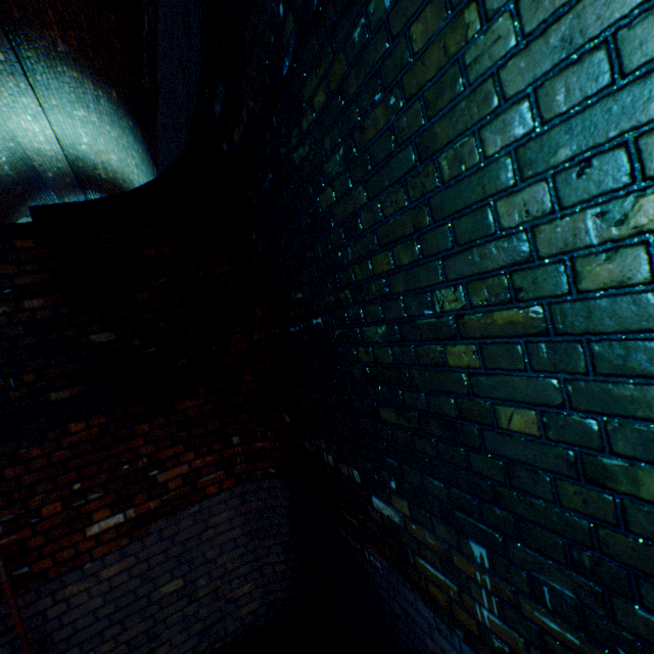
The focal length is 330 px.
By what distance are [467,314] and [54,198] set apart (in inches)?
599

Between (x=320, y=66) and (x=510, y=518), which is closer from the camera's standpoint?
(x=510, y=518)

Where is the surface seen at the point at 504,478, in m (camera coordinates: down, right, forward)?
(0.47, 0.55, 1.02)

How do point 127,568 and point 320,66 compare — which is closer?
point 320,66

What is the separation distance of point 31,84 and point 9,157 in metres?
3.04

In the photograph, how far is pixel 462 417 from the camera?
1.11 metres

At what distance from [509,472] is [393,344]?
58cm

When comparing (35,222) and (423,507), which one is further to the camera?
(35,222)

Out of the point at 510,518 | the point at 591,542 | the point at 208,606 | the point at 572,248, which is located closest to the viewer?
the point at 572,248

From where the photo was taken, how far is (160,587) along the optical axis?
2830 mm

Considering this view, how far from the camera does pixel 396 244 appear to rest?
3.90 ft

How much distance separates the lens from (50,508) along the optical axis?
2.53 metres

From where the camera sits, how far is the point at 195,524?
2.98 m

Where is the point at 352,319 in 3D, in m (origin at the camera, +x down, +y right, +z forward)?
(-0.04, 0.12, 1.57)

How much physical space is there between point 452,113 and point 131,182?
1155 cm

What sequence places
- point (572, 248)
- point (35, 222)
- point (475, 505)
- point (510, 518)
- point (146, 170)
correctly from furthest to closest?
point (146, 170) > point (35, 222) > point (475, 505) > point (510, 518) > point (572, 248)

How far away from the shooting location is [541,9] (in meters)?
0.67

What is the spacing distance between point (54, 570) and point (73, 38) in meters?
7.94

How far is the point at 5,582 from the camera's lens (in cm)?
218

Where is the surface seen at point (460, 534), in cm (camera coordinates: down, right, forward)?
(80, 51, 126)

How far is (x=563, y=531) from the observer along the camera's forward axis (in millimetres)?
889

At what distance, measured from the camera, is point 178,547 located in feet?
9.54

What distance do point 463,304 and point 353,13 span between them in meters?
1.06
